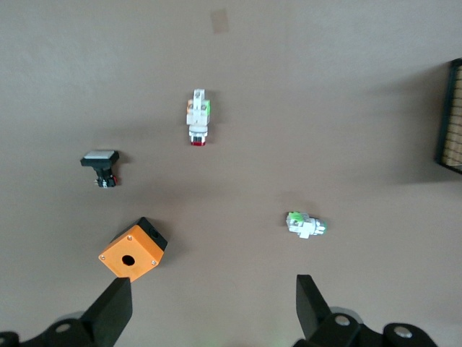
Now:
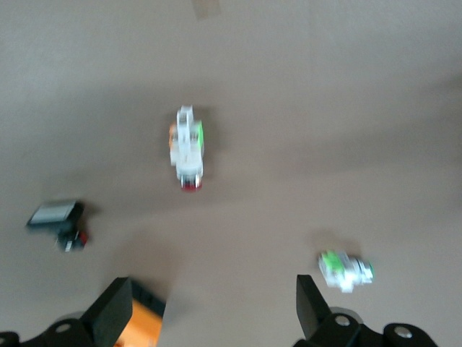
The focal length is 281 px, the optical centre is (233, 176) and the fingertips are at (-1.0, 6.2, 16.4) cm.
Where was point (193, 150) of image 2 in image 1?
[202, 115]
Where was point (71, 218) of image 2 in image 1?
[111, 160]
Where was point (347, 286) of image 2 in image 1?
[304, 233]
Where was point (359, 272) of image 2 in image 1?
[315, 225]
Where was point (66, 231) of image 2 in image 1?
[105, 171]
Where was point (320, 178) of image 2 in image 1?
[290, 151]
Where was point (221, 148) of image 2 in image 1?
[221, 120]
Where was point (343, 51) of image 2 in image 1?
[307, 62]
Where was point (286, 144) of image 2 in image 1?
[267, 123]
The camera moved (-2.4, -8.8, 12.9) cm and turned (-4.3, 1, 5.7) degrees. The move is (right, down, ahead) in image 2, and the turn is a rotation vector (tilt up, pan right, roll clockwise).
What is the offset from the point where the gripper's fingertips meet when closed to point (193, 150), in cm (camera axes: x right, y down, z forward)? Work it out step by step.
In image 1: (202, 115)
Lens distortion: small
Corrected for the turn = (202, 115) rotated by (4.3, -1, -5.7) degrees = (189, 96)
Shift in y = 96 - 150 = -54 px
Pixels from centre = 96 - 176 = -80 px
Depth = (focal length * move down - pixels from centre * move ahead) / shift = (281 * (-8.8) - (-80) * 12.9) / (-54) = (-2472.8 - (-1032)) / (-54) = -1440.8 / (-54) = 26.7 cm
Right of the camera = (x - centre x) * depth / focal length = (193 - 233) * 26.7 / 281 = -3.8 cm
Down from the camera = (y - centre y) * depth / focal length = (150 - 176) * 26.7 / 281 = -2.5 cm
Offset = (right, down, depth) - fingertips = (-3.8, -2.5, 26.7) - (-1.0, 6.2, 16.4) = (-2.8, -8.7, 10.3) cm
Would the fingertips close on that exact spot? no
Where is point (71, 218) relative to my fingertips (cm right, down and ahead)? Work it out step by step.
In image 1: (111, 160)
Lens distortion: small
Corrected for the turn = (111, 160) rotated by (4.3, -1, -5.7) degrees = (102, 151)
Shift in y = 151 - 218 = -67 px
Pixels from centre = 151 - 176 = -25 px
Depth = (focal length * move down - pixels from centre * move ahead) / shift = (281 * (-8.8) - (-25) * 12.9) / (-67) = (-2472.8 - (-322.5)) / (-67) = -2150.3 / (-67) = 32.1 cm
Right of the camera ~ -18.7 cm
Down from the camera ~ 4.9 cm
Offset = (right, down, depth) - fingertips = (-18.7, 4.9, 32.1) - (-1.0, 6.2, 16.4) = (-17.7, -1.3, 15.7) cm
Would the fingertips close on that exact spot? no
